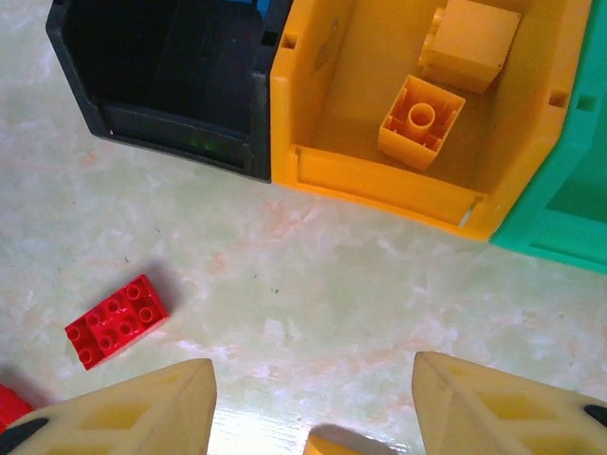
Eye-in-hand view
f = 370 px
Q: Quick one: depth of the spot at [587, 232] (cm)?
A: The spot at [587, 232] sits about 17.1cm away.
Q: Where in the image can you see the black bin? If it isn't there, say 'skip'.
A: [171, 123]
